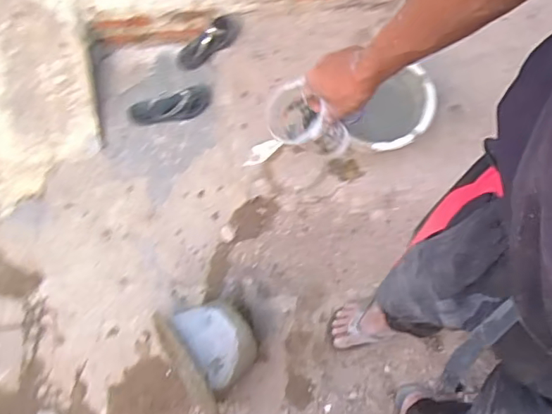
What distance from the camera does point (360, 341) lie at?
3.966 ft

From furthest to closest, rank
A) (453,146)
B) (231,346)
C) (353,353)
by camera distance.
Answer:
1. (453,146)
2. (353,353)
3. (231,346)

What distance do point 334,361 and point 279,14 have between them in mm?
963

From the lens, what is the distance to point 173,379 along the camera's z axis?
1249mm

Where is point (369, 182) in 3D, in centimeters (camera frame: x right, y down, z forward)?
(24.4, -6.5, 133.6)

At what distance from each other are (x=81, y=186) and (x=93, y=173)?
50mm

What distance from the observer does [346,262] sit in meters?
1.308

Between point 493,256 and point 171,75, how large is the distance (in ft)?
3.978

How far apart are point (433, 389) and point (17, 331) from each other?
3.333ft

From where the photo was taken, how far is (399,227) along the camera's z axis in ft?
4.320

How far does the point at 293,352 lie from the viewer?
3.948ft

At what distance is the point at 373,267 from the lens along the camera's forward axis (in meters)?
1.292

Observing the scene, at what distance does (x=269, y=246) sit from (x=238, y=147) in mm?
298

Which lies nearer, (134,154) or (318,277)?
(318,277)

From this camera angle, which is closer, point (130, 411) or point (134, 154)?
point (130, 411)

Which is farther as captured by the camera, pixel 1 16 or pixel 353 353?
pixel 1 16

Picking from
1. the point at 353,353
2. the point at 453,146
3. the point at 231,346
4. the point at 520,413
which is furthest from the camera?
the point at 453,146

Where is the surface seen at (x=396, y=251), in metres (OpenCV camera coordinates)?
(0.304, 0.112, 1.303)

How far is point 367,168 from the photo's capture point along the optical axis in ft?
4.399

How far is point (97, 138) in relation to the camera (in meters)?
1.447

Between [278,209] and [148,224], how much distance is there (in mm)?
352

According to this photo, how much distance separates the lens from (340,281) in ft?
4.231

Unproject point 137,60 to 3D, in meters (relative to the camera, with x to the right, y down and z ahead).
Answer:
(-0.421, -0.444, 1.562)
